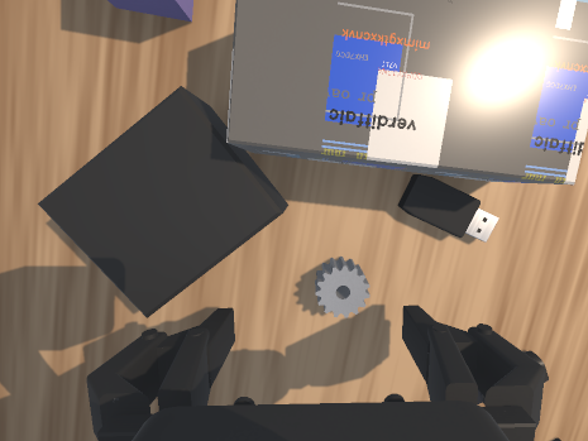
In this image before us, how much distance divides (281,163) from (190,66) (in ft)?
0.17

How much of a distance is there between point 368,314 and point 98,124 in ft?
0.47

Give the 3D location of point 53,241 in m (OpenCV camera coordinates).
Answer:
(-0.101, 0.009, 0.139)

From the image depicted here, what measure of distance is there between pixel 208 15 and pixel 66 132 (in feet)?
0.24

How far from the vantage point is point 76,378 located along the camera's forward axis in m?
0.15

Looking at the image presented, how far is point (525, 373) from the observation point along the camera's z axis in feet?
0.23

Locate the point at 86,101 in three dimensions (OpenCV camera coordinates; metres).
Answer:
(-0.082, -0.048, 0.129)

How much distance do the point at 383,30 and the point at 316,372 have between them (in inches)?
5.56

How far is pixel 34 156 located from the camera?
133 millimetres

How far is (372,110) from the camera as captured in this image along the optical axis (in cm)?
8.1

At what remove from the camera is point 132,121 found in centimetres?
12.9

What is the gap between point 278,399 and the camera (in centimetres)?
14.5

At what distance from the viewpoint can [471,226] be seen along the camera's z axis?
0.391 ft

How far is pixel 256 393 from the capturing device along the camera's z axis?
14.5cm
